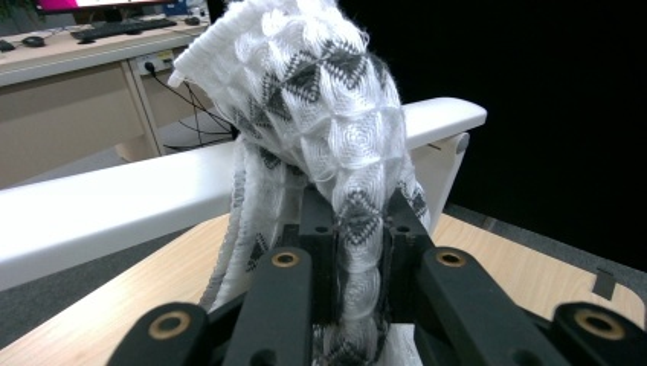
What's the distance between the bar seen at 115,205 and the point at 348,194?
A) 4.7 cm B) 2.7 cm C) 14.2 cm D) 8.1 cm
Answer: D) 8.1 cm
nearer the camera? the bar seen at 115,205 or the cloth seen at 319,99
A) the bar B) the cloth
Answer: B) the cloth
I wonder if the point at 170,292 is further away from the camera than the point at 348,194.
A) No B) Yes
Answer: B) Yes
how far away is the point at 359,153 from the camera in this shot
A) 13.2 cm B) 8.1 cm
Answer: B) 8.1 cm
